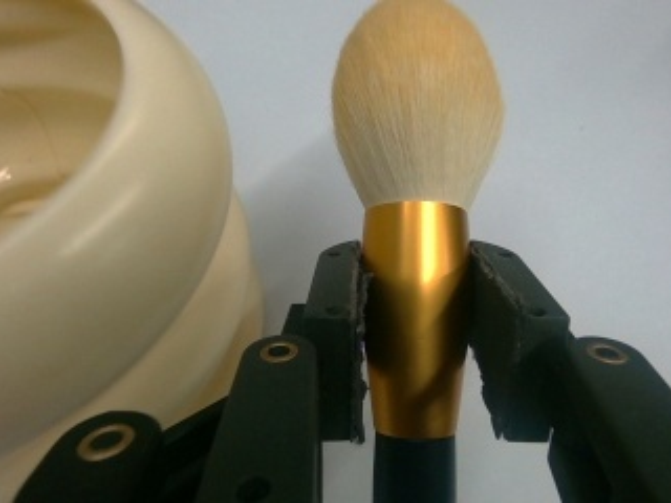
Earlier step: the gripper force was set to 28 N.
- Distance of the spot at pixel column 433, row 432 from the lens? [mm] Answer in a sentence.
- The distance between the lens and the spot at pixel column 433, row 432 is 81 millimeters.
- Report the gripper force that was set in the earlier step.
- 28 N
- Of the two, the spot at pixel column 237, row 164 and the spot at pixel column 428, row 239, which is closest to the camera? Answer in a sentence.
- Of the spot at pixel column 237, row 164 and the spot at pixel column 428, row 239, the one in front from the camera's view is the spot at pixel column 428, row 239.
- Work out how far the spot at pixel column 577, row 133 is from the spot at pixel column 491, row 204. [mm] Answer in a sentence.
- In the real scene, the spot at pixel column 577, row 133 and the spot at pixel column 491, row 204 are separated by 73 millimeters, point to point.
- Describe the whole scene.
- Two black gripper jaws hold a makeup brush by its shiny gold ferrule, with its fluffy cream bristles pointing away. A glossy cream-colored container with a rounded, rippled shape stands on the left. The background is a plain, pale surface.
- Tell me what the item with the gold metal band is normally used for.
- Applying makeup powder
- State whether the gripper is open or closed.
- Closed around the brush
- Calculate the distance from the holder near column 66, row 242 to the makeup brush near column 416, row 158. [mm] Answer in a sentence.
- Taking depth into account, the holder near column 66, row 242 and the makeup brush near column 416, row 158 are 56 millimeters apart.
